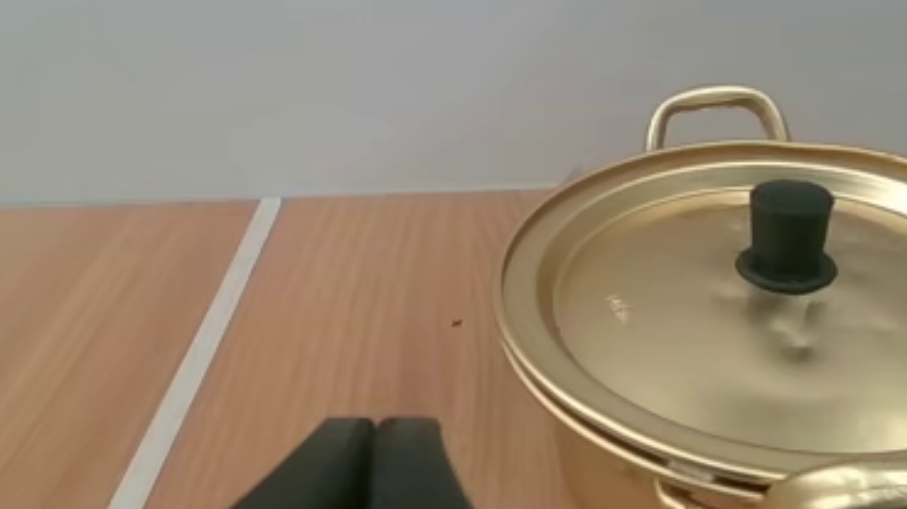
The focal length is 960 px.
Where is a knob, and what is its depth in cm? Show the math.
Location: (785, 259)
Edges: (787, 180), (787, 293)
Apparent size = 293 - 180 = 113 px
Physical size ≈ 3.2 cm
Distance from the camera = focal length × physical size / apparent size = 960 × 3.2 / 113 = 27.2 cm
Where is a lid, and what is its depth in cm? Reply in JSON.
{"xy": [768, 308], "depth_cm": 26.0}
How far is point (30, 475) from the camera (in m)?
0.332
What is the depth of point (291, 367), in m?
0.378
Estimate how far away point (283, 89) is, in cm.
47.3
